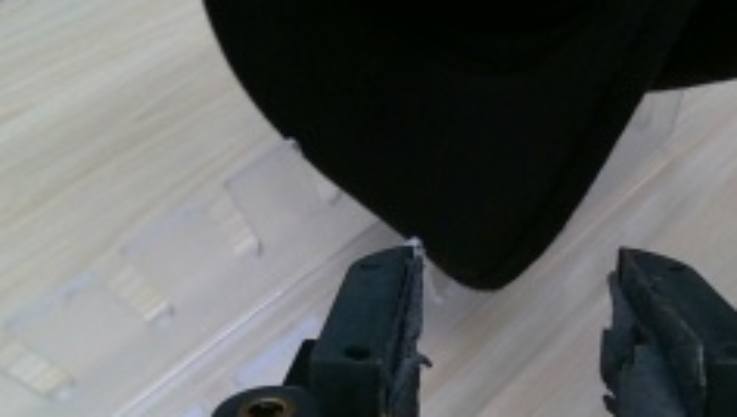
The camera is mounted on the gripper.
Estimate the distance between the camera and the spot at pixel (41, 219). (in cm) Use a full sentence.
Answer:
The picture puts the spot at pixel (41, 219) at a depth of 33.6 centimeters.
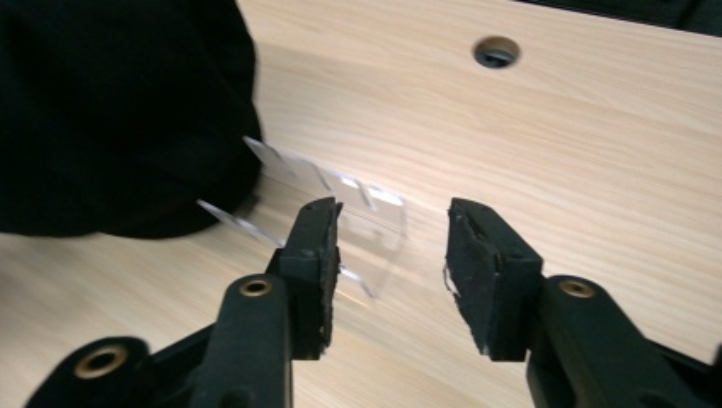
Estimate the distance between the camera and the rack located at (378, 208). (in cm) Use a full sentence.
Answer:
The picture puts the rack located at (378, 208) at a depth of 30.8 centimeters.
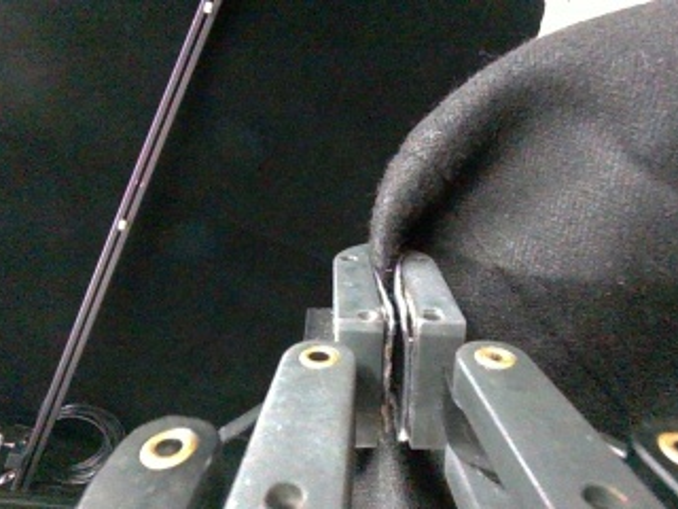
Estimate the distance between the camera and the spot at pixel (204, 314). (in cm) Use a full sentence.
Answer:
The picture puts the spot at pixel (204, 314) at a depth of 124.3 centimeters.
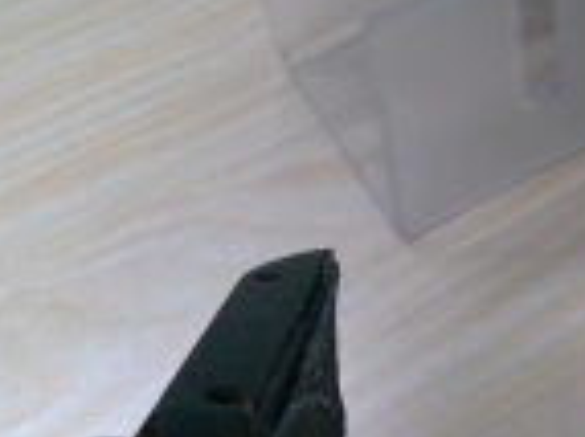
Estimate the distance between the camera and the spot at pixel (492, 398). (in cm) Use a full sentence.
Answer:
The picture puts the spot at pixel (492, 398) at a depth of 17.9 centimeters.
